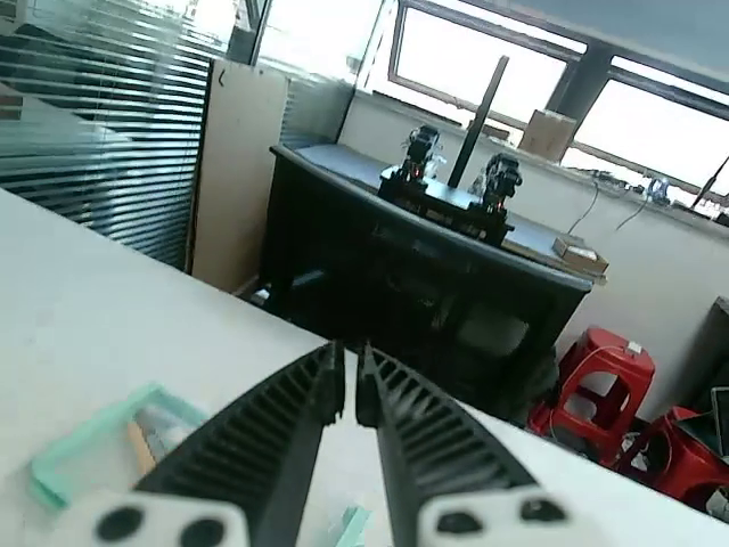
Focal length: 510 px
Comparing the spot at pixel (197, 329) and the spot at pixel (354, 141), the more distant object is the spot at pixel (354, 141).
The camera is separated from the spot at pixel (198, 40) by 116cm.
Measured from the camera, the spot at pixel (7, 35) is 77cm away.
The spot at pixel (58, 340) sits 47cm from the camera.
The distance between the lens and the spot at pixel (54, 442) is 37cm.
